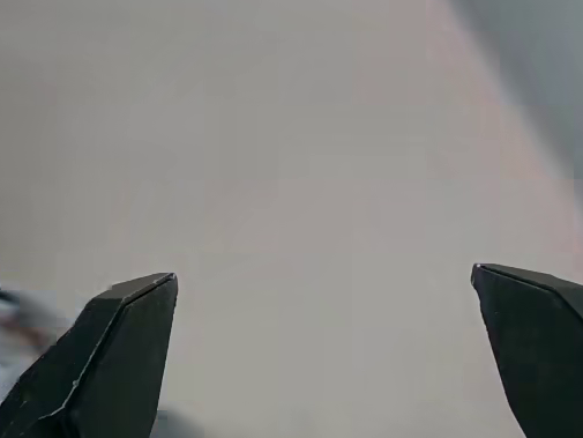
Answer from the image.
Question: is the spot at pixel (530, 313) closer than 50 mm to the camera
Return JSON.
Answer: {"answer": false}

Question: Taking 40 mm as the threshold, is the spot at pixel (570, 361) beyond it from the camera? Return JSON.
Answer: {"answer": true}

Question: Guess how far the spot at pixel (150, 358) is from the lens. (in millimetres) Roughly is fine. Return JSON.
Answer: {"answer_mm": 85}

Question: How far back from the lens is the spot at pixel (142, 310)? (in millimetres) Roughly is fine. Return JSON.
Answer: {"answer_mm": 81}

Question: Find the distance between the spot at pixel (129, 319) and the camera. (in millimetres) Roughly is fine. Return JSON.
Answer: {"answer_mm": 74}

